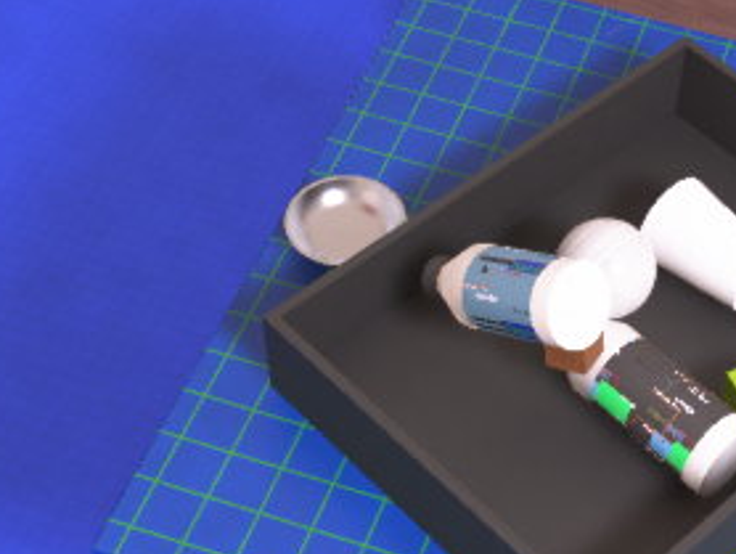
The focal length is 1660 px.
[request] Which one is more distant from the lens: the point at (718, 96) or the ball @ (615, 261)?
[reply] the point at (718, 96)
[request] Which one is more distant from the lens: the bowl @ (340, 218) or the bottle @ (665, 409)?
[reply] the bowl
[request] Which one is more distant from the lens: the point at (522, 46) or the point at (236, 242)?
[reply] the point at (236, 242)
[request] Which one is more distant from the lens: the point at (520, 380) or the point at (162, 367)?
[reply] the point at (162, 367)
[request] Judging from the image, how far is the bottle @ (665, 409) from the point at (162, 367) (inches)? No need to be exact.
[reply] 47 inches
